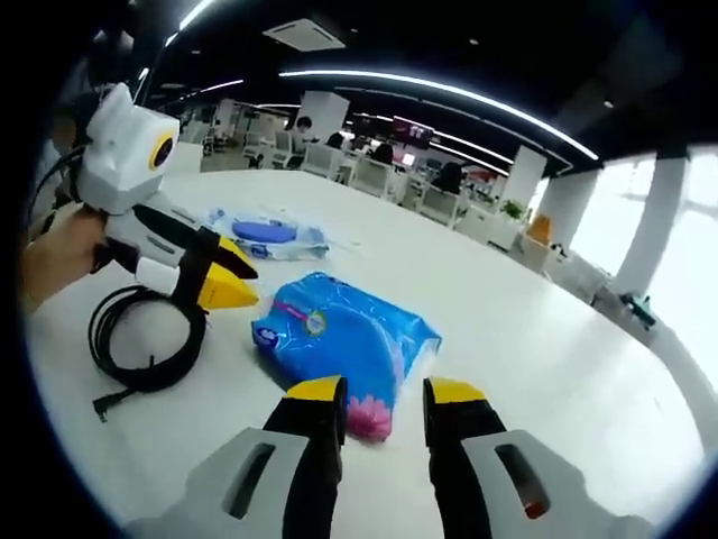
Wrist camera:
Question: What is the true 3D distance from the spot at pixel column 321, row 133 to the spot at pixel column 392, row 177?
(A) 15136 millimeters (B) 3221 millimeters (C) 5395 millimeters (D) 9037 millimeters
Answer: B

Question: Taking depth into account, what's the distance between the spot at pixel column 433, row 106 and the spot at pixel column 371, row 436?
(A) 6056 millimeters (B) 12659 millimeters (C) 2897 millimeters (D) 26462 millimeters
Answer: A

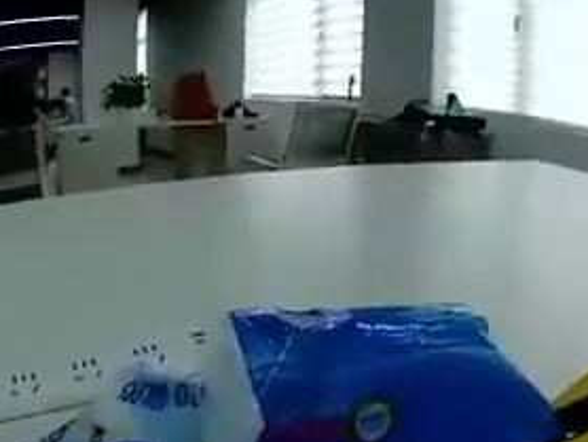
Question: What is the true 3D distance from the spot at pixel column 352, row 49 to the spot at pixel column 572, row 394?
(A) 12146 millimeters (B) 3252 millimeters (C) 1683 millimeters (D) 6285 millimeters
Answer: B

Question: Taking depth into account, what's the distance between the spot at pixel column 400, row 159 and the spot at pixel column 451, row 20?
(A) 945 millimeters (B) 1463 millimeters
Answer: A

